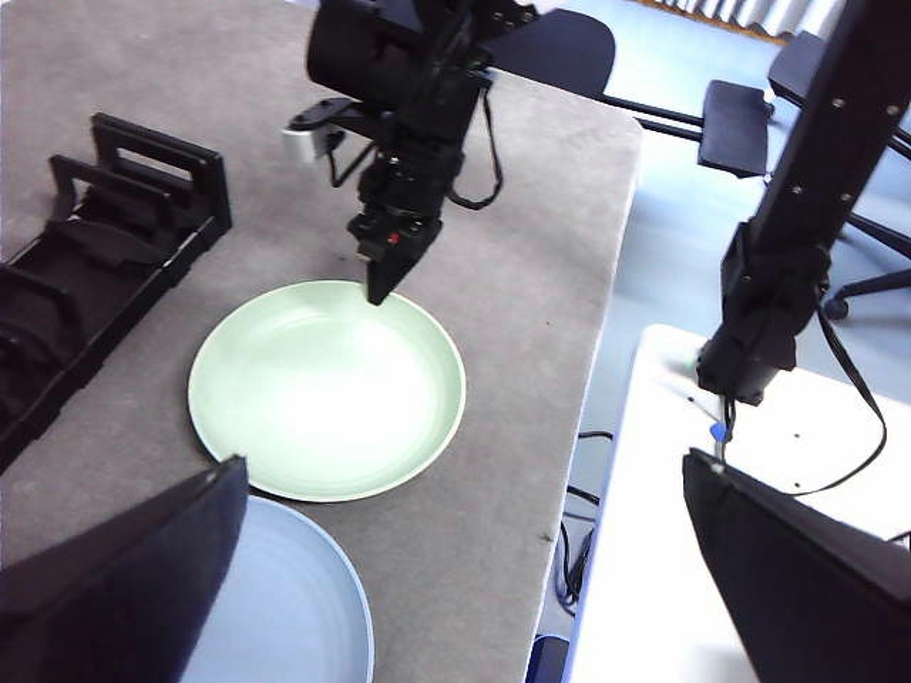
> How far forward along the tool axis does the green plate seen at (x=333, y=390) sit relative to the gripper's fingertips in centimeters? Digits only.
34.5
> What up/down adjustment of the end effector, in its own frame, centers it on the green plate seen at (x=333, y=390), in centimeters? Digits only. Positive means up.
-14.0
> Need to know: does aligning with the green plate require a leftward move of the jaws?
Yes.
